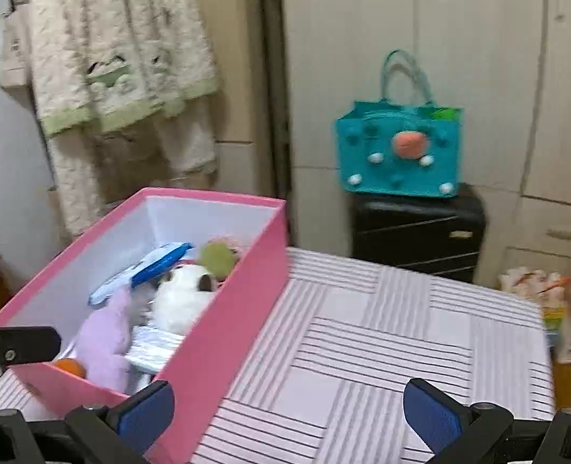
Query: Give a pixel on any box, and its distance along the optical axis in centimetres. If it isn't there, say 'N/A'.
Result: x=234, y=310, 34.0 cm
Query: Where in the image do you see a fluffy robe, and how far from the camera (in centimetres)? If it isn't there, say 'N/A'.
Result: N/A
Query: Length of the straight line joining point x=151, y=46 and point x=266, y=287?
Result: It's about 86.0 cm.
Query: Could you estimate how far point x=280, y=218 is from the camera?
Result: The depth is 42.9 cm.
